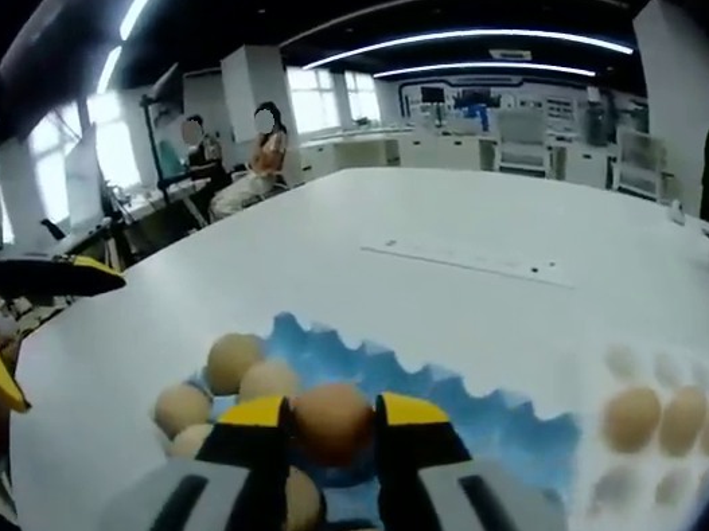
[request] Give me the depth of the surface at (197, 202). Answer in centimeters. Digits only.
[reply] 194
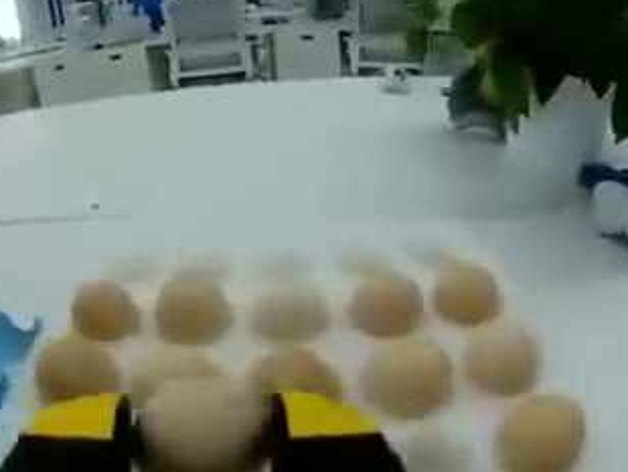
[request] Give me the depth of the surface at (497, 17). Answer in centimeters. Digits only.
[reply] 35
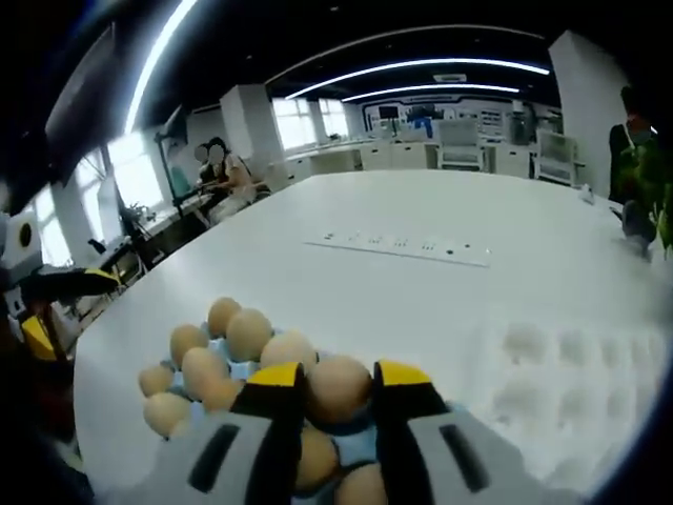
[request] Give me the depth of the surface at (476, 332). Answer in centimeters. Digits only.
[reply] 16
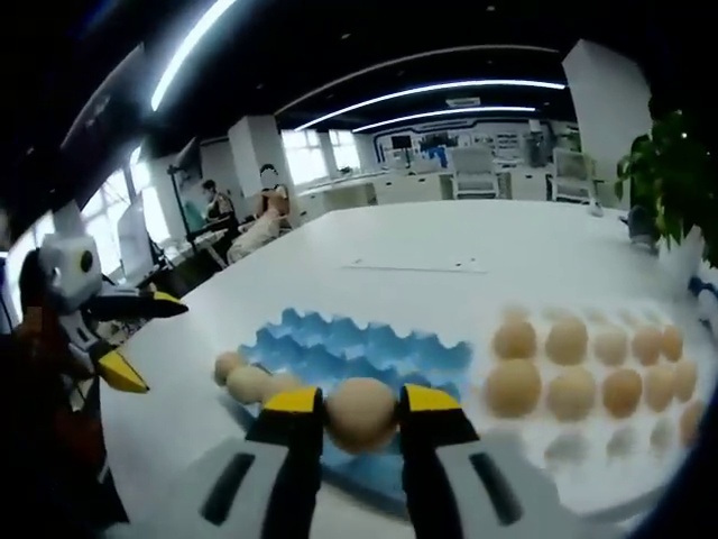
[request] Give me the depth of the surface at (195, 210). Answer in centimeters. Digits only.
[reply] 143
